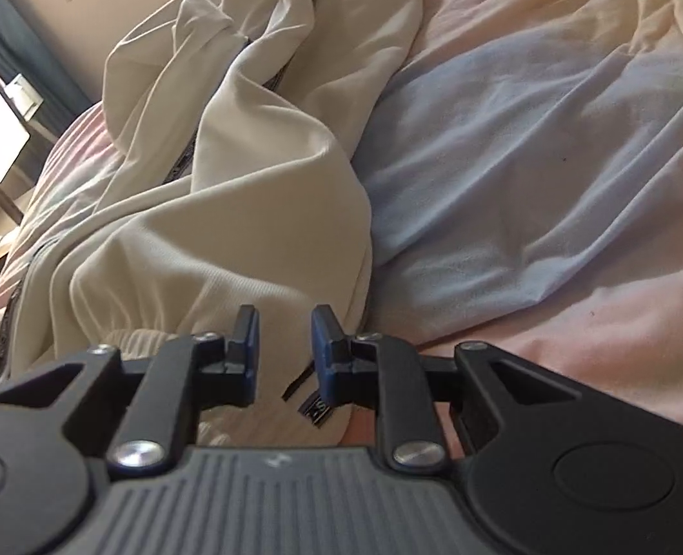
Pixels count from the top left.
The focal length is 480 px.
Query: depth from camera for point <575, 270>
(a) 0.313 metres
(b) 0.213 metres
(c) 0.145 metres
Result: b
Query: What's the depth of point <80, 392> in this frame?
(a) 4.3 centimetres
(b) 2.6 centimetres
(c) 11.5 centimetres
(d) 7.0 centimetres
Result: d
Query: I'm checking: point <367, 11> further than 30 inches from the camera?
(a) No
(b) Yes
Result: a
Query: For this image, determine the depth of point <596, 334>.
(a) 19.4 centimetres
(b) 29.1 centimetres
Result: a
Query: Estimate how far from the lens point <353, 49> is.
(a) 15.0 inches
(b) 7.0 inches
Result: a
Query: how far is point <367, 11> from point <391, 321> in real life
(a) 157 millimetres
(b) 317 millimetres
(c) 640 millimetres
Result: b
